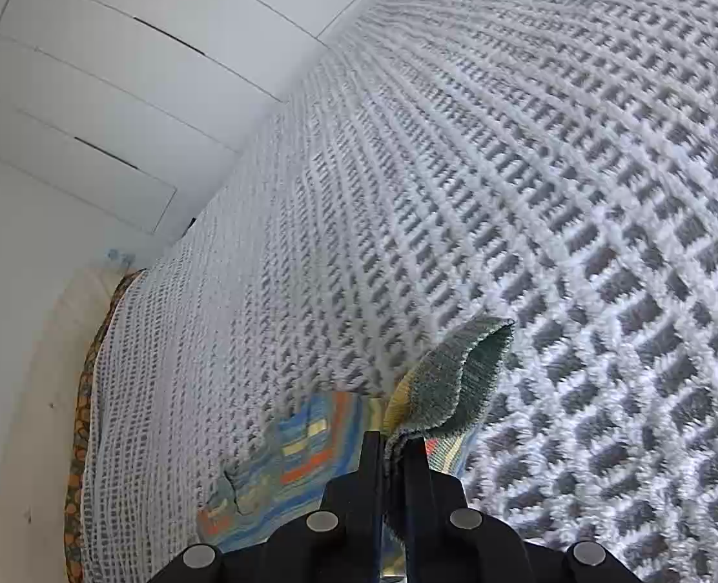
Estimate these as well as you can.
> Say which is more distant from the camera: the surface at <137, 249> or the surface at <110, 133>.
The surface at <137, 249>
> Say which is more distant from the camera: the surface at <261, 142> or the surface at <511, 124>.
The surface at <261, 142>
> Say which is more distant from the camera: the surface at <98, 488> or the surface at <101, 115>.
The surface at <101, 115>
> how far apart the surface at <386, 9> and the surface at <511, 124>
0.97 m
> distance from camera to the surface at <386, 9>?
0.96 m
